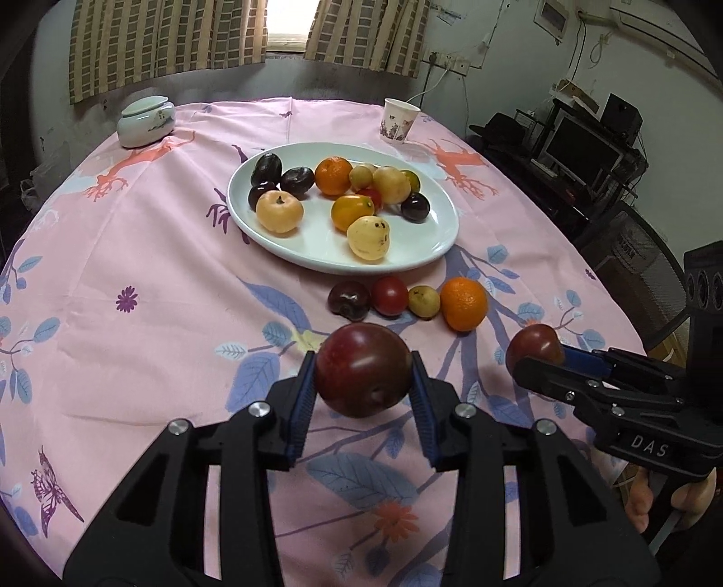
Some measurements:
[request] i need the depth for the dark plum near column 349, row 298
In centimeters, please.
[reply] 20.6
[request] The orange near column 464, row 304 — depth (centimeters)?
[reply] 20.6
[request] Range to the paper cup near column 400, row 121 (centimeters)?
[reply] 45.8
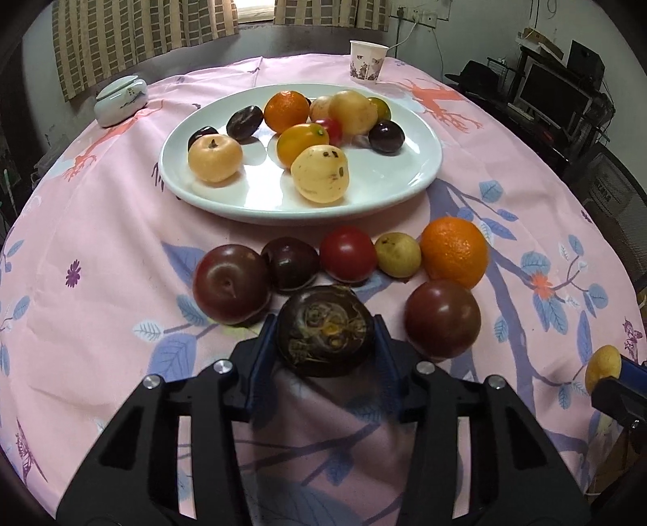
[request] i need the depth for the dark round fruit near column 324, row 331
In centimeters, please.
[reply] 10.0
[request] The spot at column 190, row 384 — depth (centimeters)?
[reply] 7.1
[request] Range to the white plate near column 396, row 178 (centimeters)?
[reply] 19.2
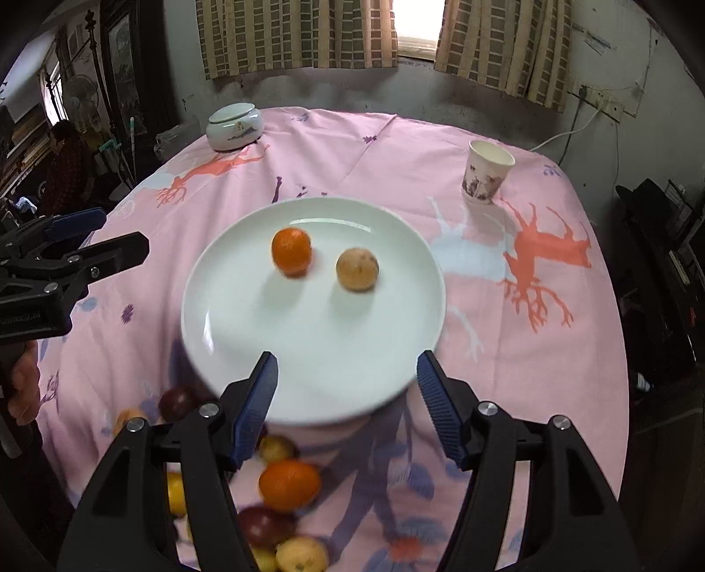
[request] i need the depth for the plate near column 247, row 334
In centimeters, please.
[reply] 24.4
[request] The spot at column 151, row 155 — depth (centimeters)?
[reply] 116.6
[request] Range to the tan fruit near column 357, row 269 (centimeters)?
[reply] 24.9
